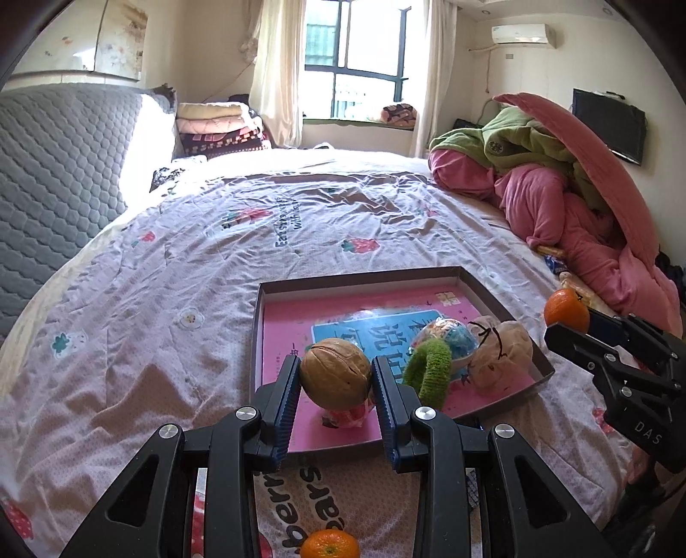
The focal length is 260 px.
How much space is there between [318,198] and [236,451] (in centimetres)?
66.7

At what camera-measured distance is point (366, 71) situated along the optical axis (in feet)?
8.270

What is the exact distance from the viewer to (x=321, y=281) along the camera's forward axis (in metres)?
0.349

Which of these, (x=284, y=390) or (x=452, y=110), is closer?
(x=284, y=390)

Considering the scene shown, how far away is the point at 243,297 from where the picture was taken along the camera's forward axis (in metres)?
0.347

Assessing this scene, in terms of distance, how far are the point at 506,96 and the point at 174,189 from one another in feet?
3.531

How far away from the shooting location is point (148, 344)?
9.57 inches

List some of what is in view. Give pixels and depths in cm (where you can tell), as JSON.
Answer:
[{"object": "blue-and-white ball", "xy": [450, 337]}, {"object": "shallow box tray", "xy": [364, 275], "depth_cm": 35.7}, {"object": "red wrapped sweet", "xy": [345, 419], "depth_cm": 18.5}, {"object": "grey padded headboard", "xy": [55, 171]}, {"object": "beige cloth pouch", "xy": [501, 352], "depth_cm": 22.5}, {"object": "green knitted ring", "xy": [428, 369]}]

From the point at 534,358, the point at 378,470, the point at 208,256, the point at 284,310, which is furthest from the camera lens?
the point at 208,256

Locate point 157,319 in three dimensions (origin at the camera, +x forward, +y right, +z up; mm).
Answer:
(279, -231, -32)

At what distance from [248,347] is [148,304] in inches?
6.82

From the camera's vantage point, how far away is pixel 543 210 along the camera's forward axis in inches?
20.40

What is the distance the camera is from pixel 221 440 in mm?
63

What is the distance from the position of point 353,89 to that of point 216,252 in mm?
3457

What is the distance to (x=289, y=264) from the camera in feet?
1.388

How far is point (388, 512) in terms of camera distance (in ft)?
0.479

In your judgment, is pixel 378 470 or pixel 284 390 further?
pixel 378 470

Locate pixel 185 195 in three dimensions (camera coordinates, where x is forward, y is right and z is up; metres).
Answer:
(0.669, -0.467, 0.303)
